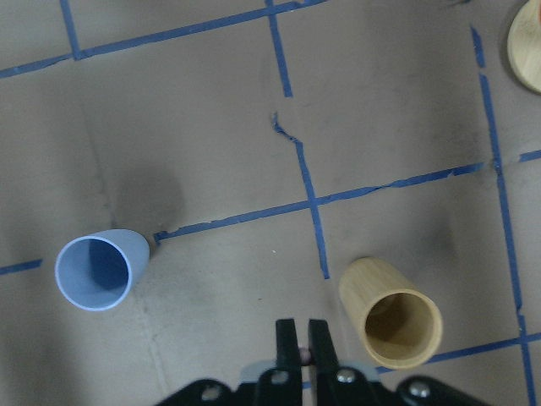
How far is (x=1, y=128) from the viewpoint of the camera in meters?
0.486

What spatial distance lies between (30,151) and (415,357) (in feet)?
1.661

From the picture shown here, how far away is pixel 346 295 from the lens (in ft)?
1.514

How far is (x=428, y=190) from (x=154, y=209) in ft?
1.143

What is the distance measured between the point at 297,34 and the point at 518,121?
0.292 metres

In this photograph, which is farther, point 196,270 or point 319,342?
point 196,270

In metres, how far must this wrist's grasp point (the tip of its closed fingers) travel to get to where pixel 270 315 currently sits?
0.366

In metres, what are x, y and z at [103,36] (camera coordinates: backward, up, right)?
(-0.472, 0.198, -0.208)

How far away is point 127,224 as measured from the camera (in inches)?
19.69

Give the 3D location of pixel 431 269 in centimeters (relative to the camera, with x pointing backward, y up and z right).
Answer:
(-50.5, -8.9, 20.1)

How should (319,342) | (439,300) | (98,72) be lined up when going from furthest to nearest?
(439,300) → (98,72) → (319,342)

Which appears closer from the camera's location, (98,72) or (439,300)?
(98,72)

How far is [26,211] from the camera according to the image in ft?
1.637

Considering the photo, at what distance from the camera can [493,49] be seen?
0.471 meters

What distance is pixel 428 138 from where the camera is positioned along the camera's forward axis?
1.589ft

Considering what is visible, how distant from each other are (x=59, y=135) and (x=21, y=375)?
331mm

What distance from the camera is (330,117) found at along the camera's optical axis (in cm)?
48.2

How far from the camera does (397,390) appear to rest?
0.112 m

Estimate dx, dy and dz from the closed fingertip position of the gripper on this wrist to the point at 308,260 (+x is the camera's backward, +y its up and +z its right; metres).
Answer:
(-0.345, -0.018, 0.032)

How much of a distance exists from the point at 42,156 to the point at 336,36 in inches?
15.46

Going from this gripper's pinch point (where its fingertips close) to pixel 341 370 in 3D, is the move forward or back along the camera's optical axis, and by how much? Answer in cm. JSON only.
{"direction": "back", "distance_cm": 4.4}

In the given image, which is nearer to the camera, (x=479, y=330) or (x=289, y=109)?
(x=289, y=109)

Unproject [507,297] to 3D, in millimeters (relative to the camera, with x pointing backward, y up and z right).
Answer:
(-509, -127, 303)

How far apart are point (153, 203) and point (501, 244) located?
44.8 centimetres

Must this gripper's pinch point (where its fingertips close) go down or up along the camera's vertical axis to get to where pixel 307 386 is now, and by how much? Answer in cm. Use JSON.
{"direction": "down", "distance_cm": 15.9}

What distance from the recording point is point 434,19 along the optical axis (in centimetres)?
46.7

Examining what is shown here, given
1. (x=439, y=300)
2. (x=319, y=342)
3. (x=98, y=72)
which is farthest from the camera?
(x=439, y=300)
